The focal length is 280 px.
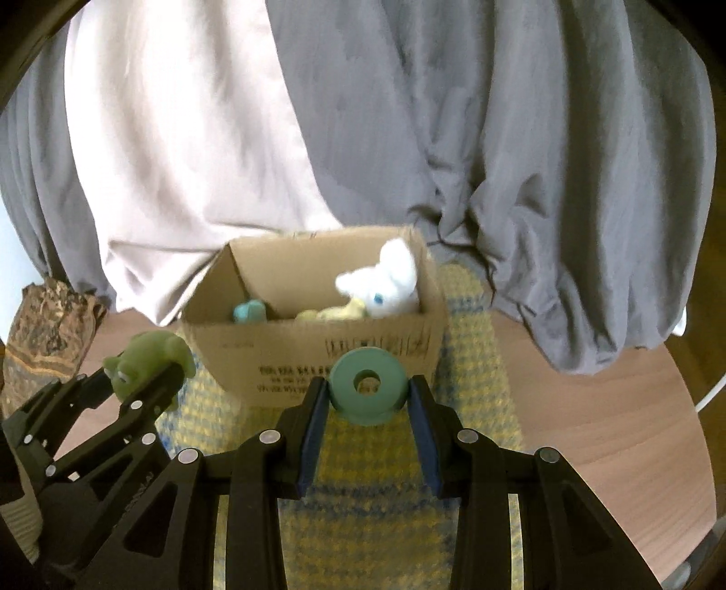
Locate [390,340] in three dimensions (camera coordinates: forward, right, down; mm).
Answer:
(215, 18, 22)

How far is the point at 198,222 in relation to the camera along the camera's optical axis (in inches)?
15.48

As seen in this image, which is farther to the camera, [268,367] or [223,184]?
[223,184]

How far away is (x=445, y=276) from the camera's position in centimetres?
47.9

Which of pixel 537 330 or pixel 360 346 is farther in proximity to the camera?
pixel 537 330

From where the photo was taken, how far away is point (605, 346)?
283 millimetres

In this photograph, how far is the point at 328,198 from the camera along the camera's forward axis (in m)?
0.44

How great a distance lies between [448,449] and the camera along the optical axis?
7.1 centimetres

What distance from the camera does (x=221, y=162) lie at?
1.028 ft

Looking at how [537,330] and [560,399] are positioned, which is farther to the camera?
[537,330]

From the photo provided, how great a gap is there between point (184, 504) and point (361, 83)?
1.208ft

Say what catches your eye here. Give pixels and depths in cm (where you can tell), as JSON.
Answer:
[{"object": "frog", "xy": [145, 356], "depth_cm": 12.4}, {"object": "white plush toy", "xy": [386, 284], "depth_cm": 27.7}, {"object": "teal ring", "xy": [368, 386]}, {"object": "round wooden table", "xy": [613, 431]}]

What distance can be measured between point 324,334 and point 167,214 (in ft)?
1.14

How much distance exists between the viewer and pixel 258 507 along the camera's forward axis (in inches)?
1.89

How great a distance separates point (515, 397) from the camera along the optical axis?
30.8 cm

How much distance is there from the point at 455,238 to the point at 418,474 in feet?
1.17

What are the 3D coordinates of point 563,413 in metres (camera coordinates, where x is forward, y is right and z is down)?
(0.279, 0.254, 0.131)
